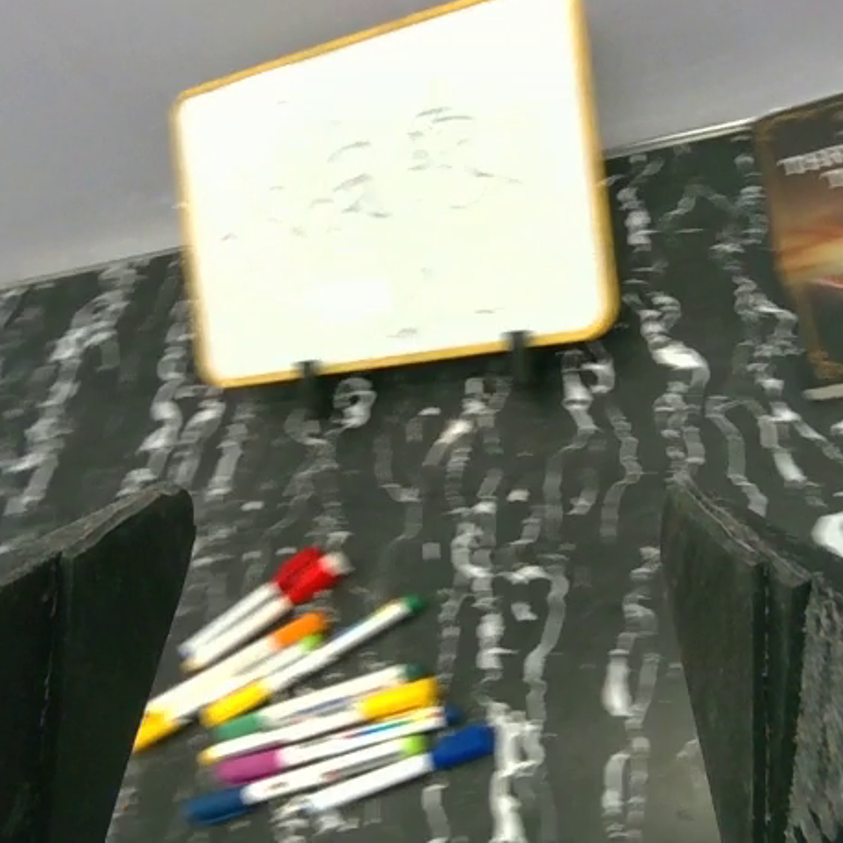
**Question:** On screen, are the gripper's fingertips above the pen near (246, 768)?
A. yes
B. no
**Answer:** A

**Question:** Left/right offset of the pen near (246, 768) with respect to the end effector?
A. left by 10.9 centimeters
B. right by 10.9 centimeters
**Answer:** A

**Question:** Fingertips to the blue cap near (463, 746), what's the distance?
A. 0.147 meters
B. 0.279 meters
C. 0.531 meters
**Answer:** B

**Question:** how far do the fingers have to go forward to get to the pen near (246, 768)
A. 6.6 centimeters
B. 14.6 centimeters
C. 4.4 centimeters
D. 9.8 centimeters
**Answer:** C

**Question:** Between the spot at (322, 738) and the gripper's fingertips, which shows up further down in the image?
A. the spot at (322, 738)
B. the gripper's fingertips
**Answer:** A

